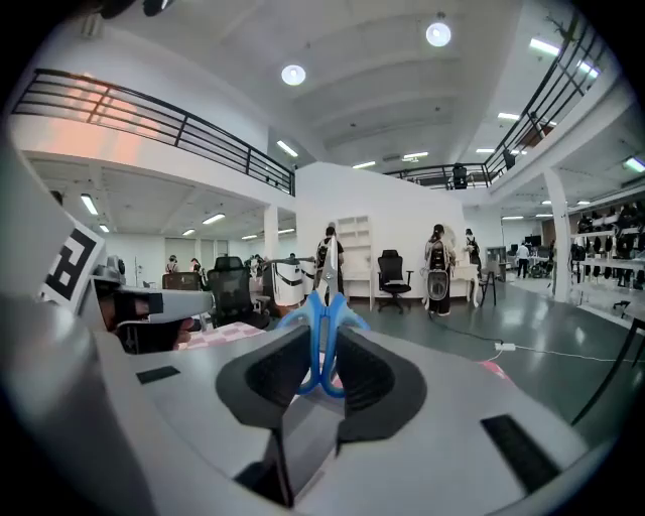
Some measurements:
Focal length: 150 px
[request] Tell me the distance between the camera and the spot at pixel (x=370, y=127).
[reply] It's about 421 cm away.
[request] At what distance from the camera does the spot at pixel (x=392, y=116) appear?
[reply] It's roughly 362 cm from the lens.
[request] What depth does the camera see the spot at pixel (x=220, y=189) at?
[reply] About 238 cm.
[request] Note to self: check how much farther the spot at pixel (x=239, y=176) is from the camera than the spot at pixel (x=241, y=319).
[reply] 111 cm behind.
